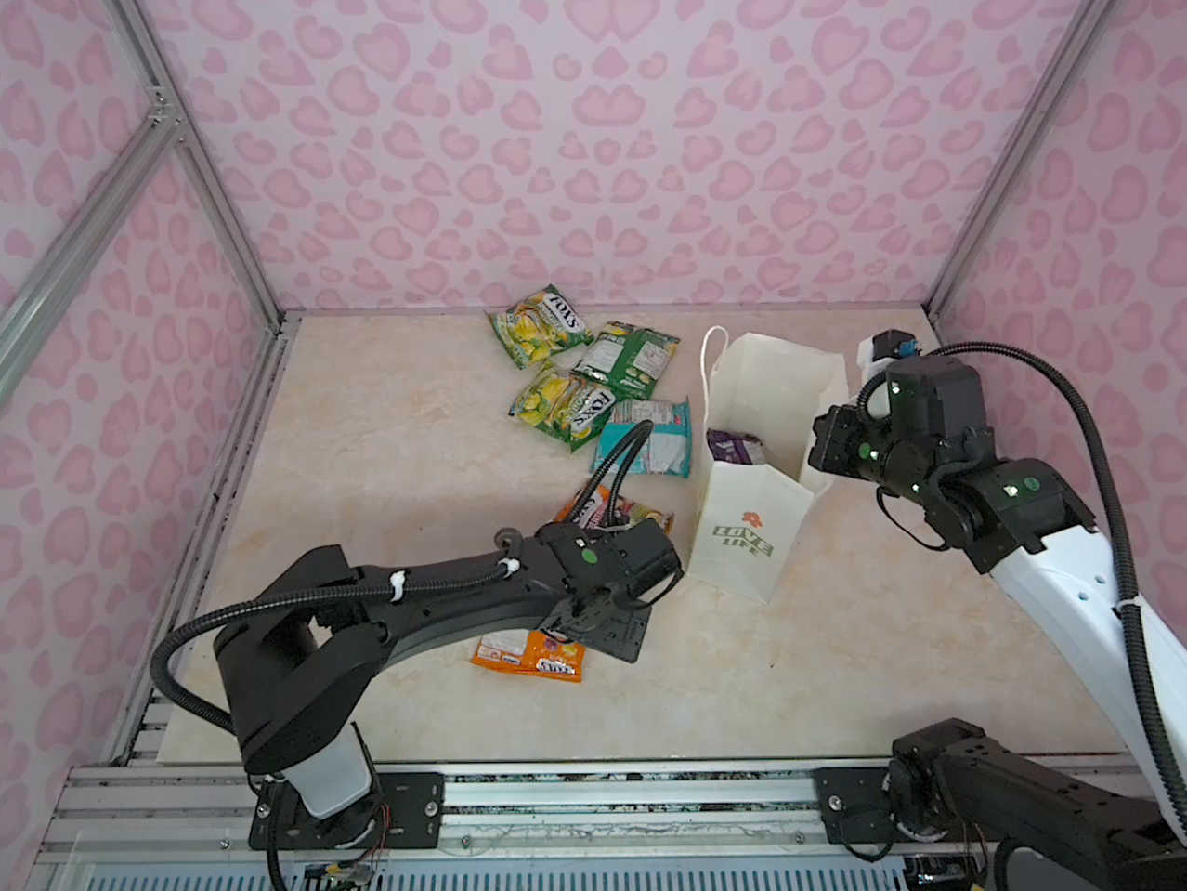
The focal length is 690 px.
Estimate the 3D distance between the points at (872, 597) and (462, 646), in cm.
53.3
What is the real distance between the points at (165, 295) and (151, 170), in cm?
18.1
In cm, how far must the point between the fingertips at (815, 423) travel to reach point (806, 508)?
10.4
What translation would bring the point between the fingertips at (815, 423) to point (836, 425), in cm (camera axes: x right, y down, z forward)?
-1.9, -0.6, -10.7
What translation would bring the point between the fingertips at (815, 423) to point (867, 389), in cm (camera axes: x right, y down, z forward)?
0.0, -4.1, -13.2
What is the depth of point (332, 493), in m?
0.997
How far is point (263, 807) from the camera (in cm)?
74.4
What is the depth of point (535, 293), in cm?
121.7
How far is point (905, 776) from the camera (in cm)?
66.1
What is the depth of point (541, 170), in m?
1.061
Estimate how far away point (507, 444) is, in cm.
105.7
